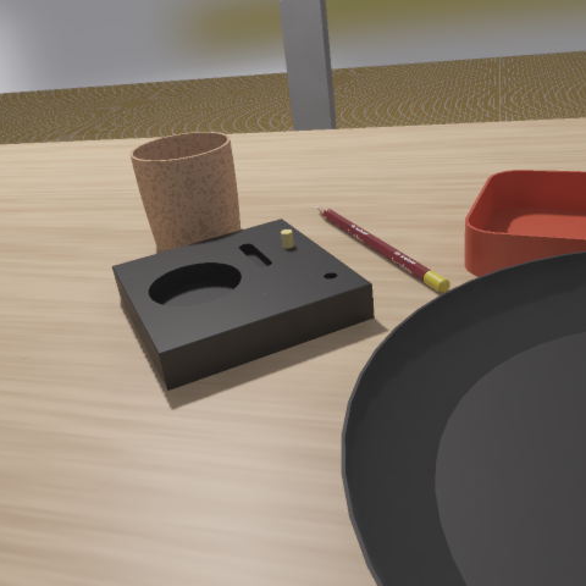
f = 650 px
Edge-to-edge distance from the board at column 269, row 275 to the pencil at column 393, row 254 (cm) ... 3.8
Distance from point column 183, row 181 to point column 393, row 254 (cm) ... 13.3
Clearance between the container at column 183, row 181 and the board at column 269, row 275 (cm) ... 2.4
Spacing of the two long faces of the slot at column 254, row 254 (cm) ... 0.9
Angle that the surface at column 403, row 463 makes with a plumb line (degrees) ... 58
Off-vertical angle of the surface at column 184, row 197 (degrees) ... 2
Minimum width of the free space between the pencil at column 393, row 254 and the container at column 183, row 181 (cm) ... 5.5
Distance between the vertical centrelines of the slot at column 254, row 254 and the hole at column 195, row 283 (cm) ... 4.0
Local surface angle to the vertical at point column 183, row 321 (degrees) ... 90
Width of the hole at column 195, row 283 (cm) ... 4.8
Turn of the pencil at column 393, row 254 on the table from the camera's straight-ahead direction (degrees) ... 21
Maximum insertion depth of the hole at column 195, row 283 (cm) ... 1.2
